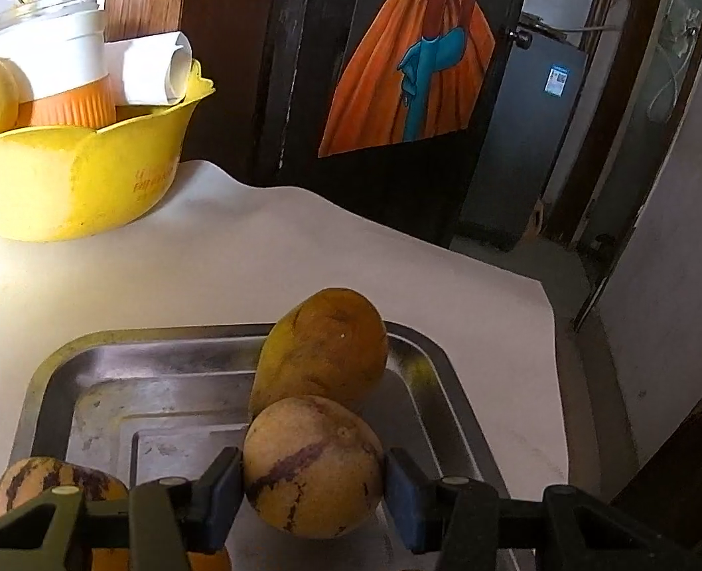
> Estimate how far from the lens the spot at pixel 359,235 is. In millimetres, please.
383 millimetres
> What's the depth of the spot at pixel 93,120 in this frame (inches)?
10.7 inches
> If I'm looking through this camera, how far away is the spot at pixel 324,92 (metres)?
0.676 metres
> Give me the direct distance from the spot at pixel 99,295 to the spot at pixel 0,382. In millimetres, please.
83 millimetres
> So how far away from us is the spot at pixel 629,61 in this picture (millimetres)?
1709 millimetres
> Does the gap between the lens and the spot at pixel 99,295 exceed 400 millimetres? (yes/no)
no
